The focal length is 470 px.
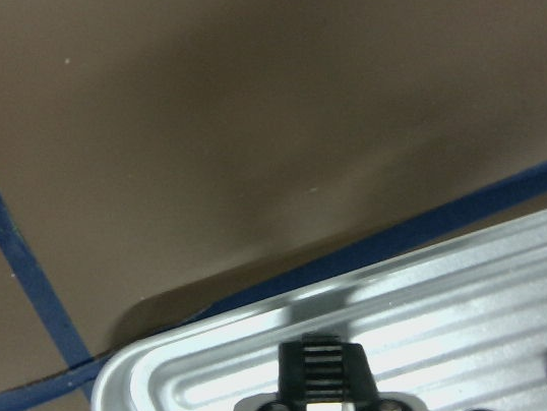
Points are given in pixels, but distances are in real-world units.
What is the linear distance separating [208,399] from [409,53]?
140mm

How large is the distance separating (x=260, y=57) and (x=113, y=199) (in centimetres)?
7.0

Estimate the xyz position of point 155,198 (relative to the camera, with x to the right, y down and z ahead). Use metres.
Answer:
(-0.041, -0.002, 0.165)

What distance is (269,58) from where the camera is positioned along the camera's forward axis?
0.504 feet

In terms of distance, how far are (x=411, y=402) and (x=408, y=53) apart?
0.116 metres

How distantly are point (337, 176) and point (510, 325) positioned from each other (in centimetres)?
8.0

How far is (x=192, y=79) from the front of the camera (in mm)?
156

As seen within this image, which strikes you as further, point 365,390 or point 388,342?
point 388,342

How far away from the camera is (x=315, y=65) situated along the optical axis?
0.502 feet

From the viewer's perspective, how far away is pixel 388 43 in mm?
150

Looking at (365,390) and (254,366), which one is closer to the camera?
(365,390)

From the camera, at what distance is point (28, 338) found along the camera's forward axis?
0.177 metres

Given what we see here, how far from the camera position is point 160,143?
0.528 feet

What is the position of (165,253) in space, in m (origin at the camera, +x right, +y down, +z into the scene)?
(-0.038, 0.017, 0.168)

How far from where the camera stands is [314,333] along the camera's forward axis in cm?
16.6

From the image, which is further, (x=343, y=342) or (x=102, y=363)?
(x=102, y=363)

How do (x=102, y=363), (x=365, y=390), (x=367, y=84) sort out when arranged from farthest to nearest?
(x=102, y=363), (x=367, y=84), (x=365, y=390)

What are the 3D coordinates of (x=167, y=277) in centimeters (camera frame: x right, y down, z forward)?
(-3.8, 2.5, 16.9)

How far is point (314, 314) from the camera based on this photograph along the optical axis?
0.541 feet

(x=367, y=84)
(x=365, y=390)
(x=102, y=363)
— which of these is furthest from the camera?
(x=102, y=363)

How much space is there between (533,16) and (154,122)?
0.126m

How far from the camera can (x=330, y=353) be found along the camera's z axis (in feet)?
0.487

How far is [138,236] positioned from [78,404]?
0.233ft
